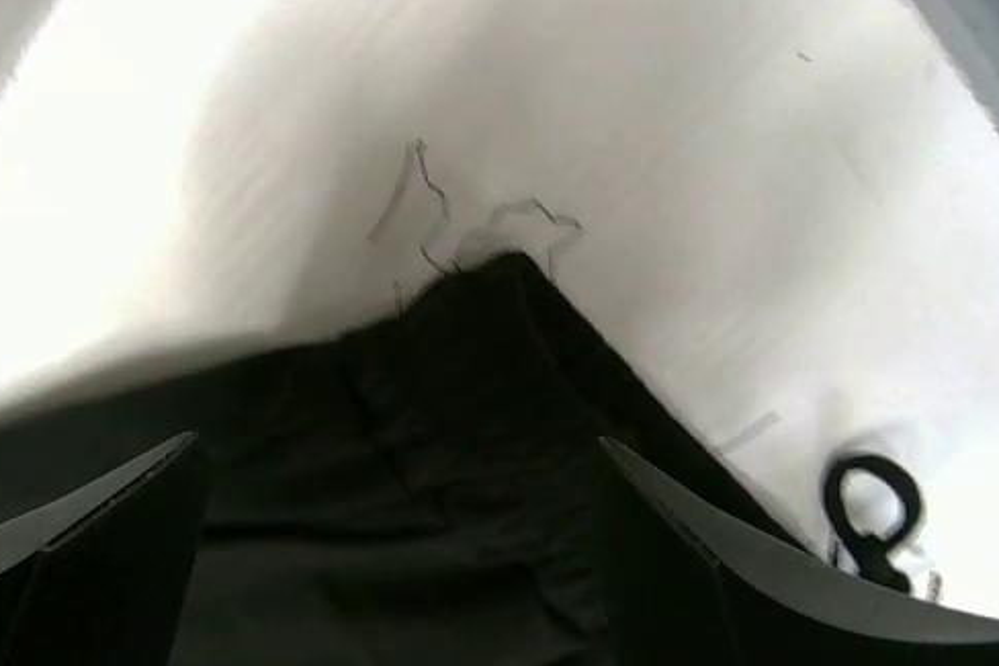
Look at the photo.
Q1. In the camera's view, which way, right or left, should the drawstring be pushed to move it toward the gripper?
A1. left

Q2. Would rotating the camera to the left push the drawstring further from the centre of view?
A2. yes

